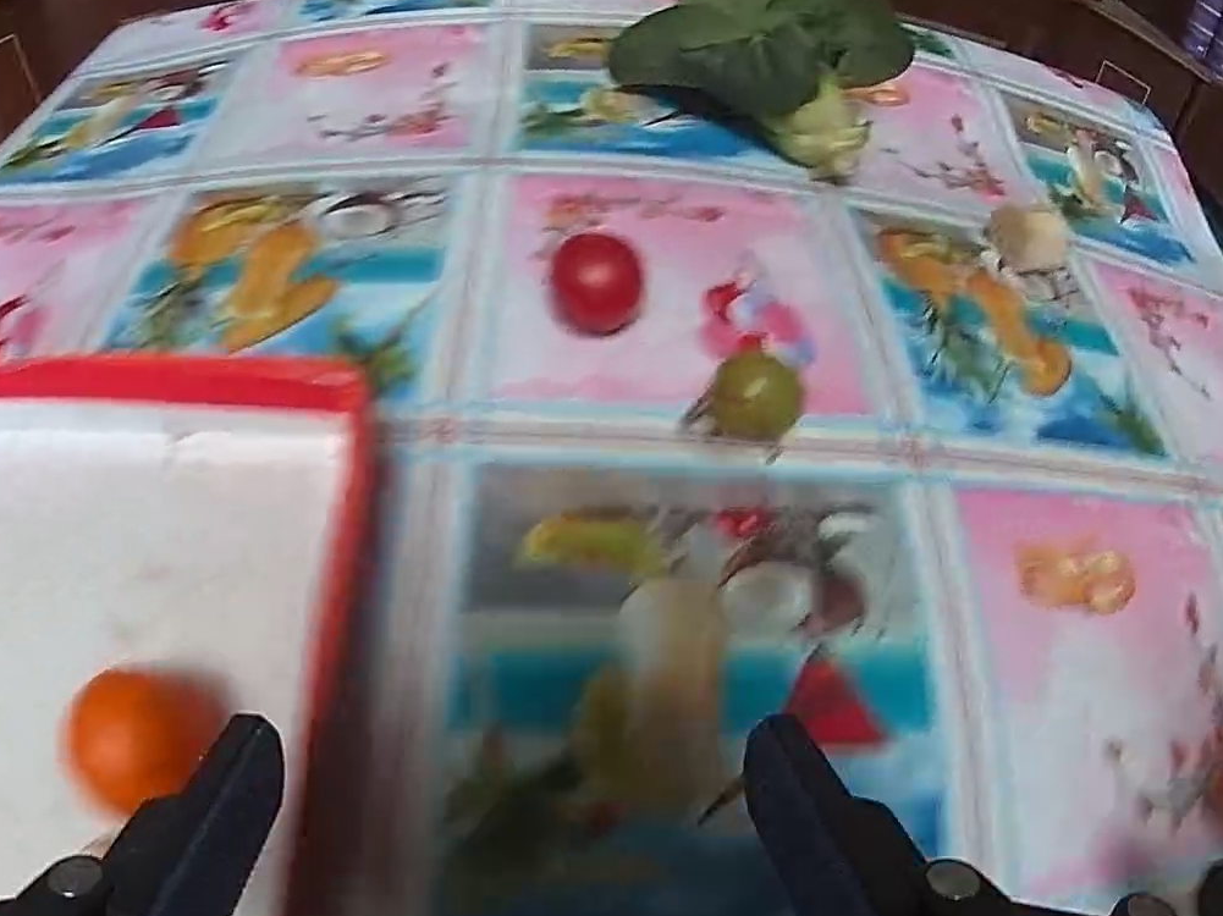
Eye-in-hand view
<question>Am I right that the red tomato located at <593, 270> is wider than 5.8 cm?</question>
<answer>no</answer>
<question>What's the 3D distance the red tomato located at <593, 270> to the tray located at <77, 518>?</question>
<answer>17.1 cm</answer>
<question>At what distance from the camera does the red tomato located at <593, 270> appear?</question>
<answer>21.4 cm</answer>
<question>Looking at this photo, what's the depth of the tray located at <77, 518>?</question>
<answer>19.6 cm</answer>
